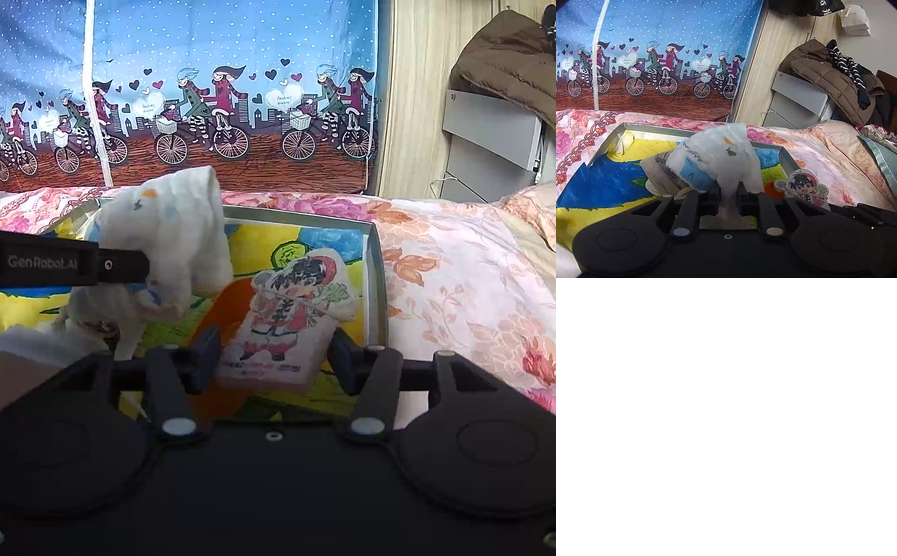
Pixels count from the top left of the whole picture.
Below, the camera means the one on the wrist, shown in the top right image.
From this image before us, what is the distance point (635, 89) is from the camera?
65.6 centimetres

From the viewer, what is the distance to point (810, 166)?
13.99 inches

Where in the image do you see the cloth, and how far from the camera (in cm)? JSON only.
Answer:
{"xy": [718, 162], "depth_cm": 13.8}

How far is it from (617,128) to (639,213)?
24.0cm

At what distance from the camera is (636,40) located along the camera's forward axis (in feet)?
1.674

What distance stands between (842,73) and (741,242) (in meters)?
0.879

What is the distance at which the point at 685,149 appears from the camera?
143 mm

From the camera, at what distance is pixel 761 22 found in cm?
70.2

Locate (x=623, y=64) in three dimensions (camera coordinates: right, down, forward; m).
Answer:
(-0.492, -0.387, 0.545)

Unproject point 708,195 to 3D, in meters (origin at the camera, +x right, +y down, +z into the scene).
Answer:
(-0.014, 0.032, 0.104)

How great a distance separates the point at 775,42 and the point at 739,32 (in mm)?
242

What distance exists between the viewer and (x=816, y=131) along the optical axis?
1.900ft

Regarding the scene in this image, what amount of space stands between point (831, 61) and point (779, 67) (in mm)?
359

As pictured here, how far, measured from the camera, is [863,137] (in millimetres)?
489

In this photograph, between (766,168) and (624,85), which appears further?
(624,85)

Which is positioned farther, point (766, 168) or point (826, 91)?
point (826, 91)

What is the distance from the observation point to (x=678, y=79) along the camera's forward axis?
0.724 meters

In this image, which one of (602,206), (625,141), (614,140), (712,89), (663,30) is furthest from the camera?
(712,89)
